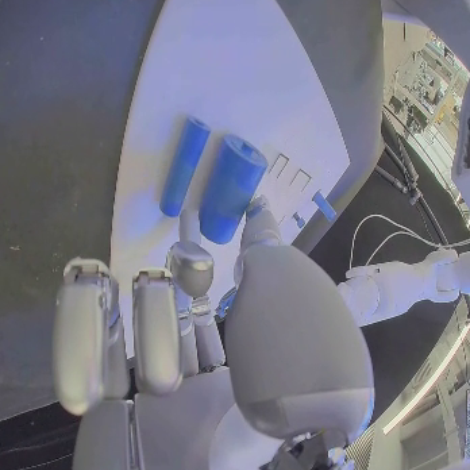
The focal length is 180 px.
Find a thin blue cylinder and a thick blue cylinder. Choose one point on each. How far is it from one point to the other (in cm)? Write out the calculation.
Thin blue cylinder: at (187, 164), depth ≈ 9.0 cm
Thick blue cylinder: at (231, 188), depth ≈ 10.7 cm
Gap in the image plane ≈ 2.5 cm
Depth gap = 10.7 - 9.0 = 1.7 cm
Straight-line distance = √(gap in the image plane² + depth gap²) = √(2.5² + 1.7²) = 3.0 cm
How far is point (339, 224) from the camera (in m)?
0.723
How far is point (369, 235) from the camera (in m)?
0.645
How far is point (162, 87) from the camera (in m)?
0.067
